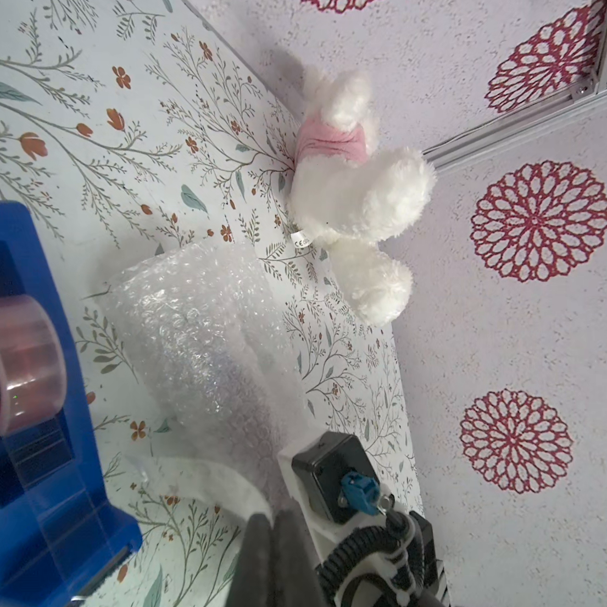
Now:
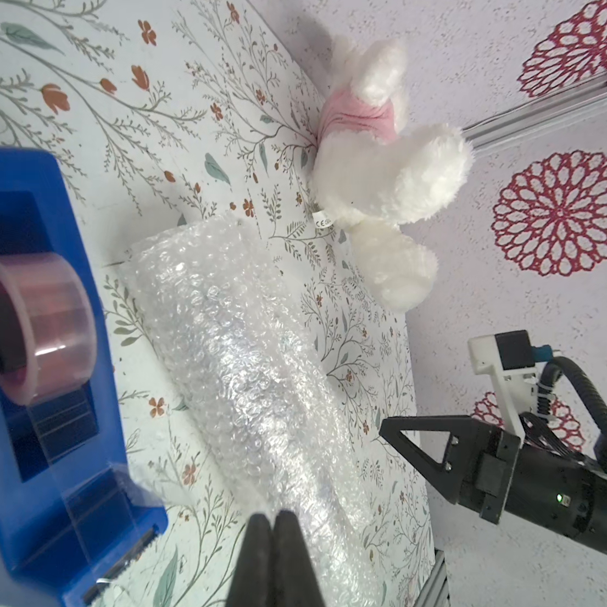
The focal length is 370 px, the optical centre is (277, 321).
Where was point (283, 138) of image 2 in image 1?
[260, 164]
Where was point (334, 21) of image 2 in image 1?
[306, 51]
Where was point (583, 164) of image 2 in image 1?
[553, 174]
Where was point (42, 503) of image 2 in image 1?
[19, 527]
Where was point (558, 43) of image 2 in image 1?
[520, 63]
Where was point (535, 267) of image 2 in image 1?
[515, 274]
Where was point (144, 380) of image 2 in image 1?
[125, 405]
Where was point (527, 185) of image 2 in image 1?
[502, 195]
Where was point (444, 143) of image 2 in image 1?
[405, 166]
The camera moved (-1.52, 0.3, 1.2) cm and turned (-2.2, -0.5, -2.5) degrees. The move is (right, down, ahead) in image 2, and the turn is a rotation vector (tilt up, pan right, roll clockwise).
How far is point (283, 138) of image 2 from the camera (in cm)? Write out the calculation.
Match in image 1: (260, 164)
Lens distortion: small, but non-square pixels can throw off triangulation
Depth ≈ 38.9 cm
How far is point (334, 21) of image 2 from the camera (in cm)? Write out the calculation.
Match in image 1: (306, 51)
Lens distortion: small, but non-square pixels can throw off triangulation
Depth ≈ 47.5 cm
